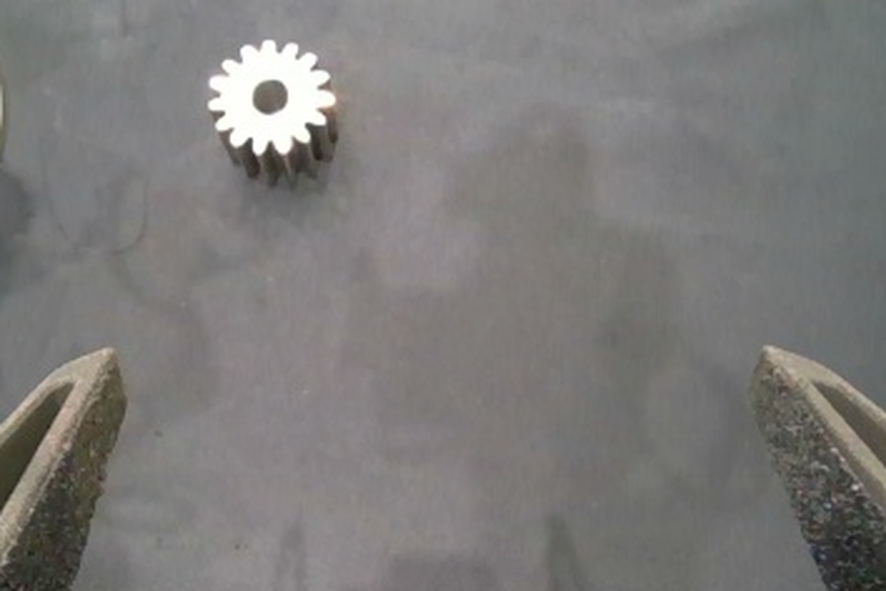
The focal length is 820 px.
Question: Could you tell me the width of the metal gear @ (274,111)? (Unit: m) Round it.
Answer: About 0.05 metres

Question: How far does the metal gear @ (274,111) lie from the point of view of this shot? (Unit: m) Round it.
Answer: About 0.33 metres

